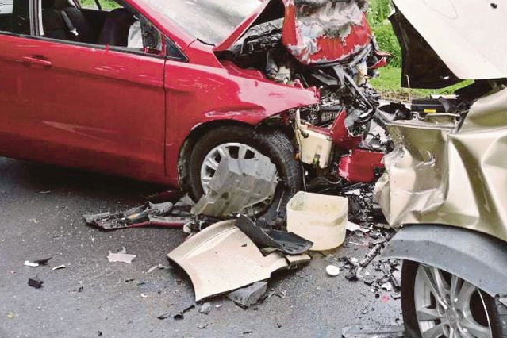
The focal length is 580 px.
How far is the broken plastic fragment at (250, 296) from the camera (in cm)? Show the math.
Edges: (228, 298), (267, 283)
True span: about 24.0 cm
Span in the image = sqrt((267 - 228)^2 + (298 - 283)^2) = 42 px
Distance from the camera = focal length * true span / span in the image = 580 * 24.0 / 42 = 331.4 cm
